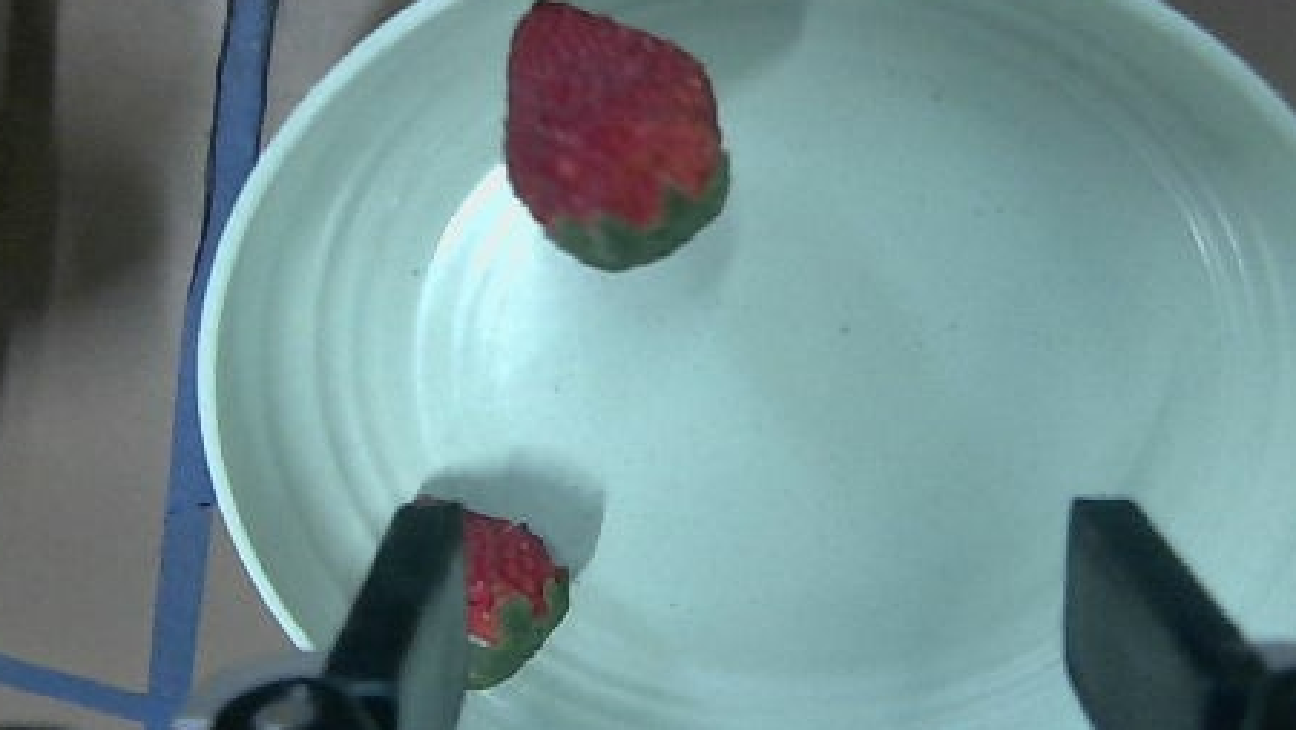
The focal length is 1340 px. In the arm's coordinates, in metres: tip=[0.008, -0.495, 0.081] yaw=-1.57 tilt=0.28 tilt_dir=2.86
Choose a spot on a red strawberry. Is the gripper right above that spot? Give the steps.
Red strawberry: at (619, 162)
Spot straight below the gripper: (781, 256)
Error right in the picture ≈ -0.023 m
Error up in the picture ≈ 0.030 m
Picture right, in the arm's axes = (cos(yaw), sin(yaw)) = (cos(-1.57), sin(-1.57)) = (0.001, -1.000)
Picture up, in the arm's axes = (-sin(yaw), cos(yaw)) = (1.000, 0.001)
Move = error right * picture right + error up * picture up = -0.023 * (0.001, -1.000) + 0.030 * (1.000, 0.001) = (0.030, 0.023) m
New position = tip + move = (0.008, -0.495) + (0.030, 0.023) = (0.038, -0.472) m
Distance to move = sqrt(0.030^2 + 0.023^2) = 0.038 m
Lined up (within 0.02 m)? 0.038 >= 0.02, so no
